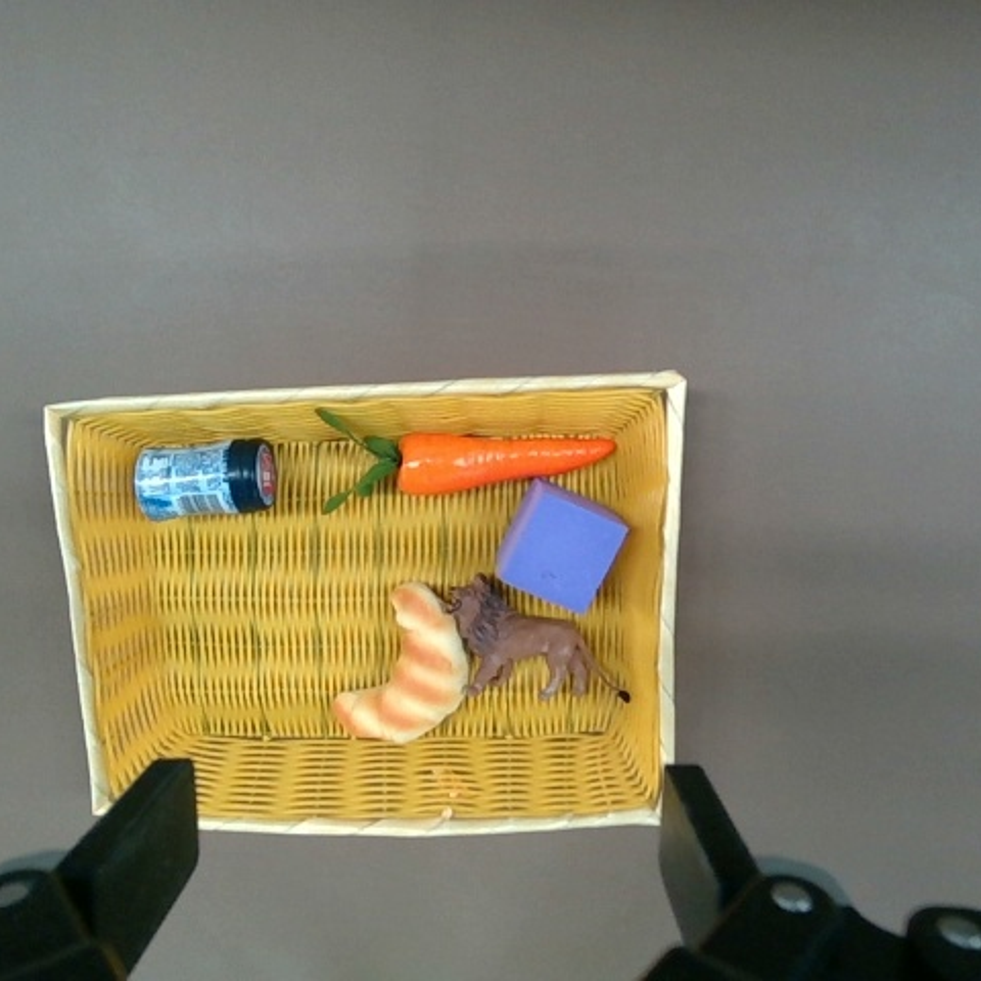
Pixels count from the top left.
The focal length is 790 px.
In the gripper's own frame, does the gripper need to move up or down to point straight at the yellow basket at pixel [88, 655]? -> Go down.
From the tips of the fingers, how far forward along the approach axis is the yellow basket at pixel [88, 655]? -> Something like 34.0 cm.
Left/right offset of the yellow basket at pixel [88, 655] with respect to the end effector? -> Should be 24.5 cm to the left.
